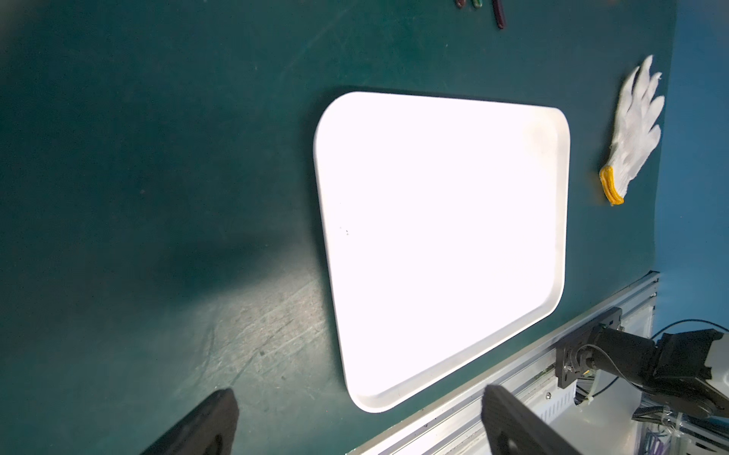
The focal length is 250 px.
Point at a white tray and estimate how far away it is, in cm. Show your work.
Location: (441, 176)
Endpoints: (431, 383), (443, 98)
Size in the image = √((443 - 431)² + (383 - 98)²) = 285 px
True size ≈ 23.8 cm
Distance = focal length · true size / size in the image = 250 · 23.8 / 285 = 20.9 cm
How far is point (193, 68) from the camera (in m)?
0.132
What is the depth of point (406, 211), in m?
0.206
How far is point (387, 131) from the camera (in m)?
0.186
